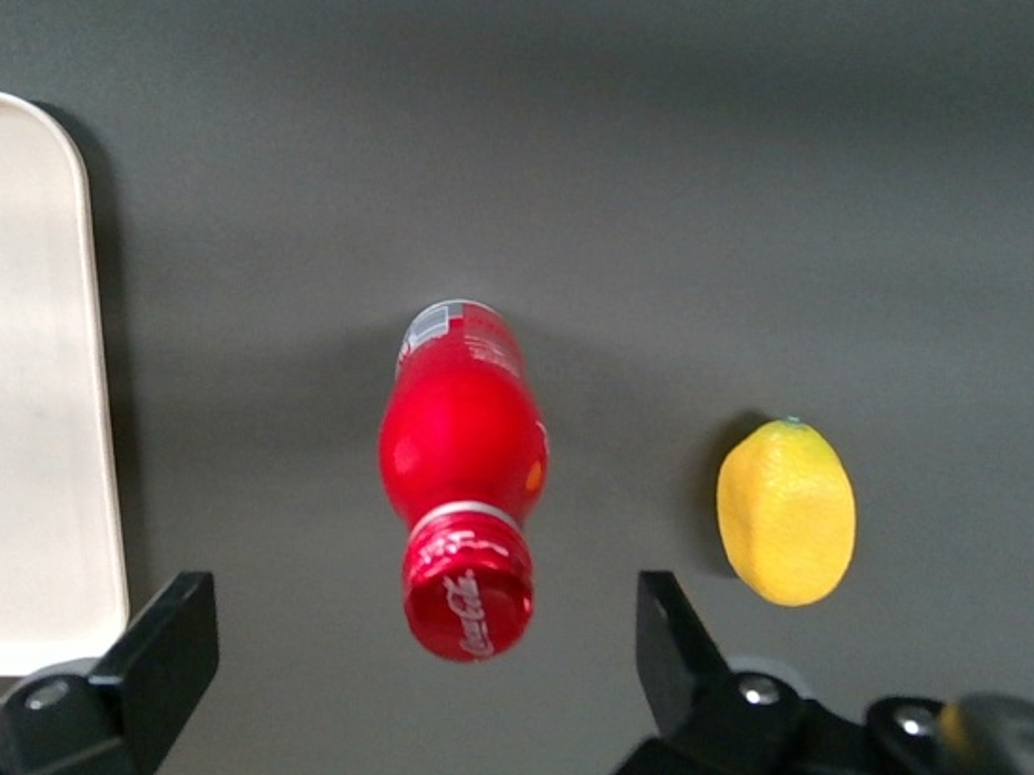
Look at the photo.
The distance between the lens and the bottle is 0.189 m.
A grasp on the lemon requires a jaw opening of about 0.056 m.
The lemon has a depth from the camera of 0.304 m.
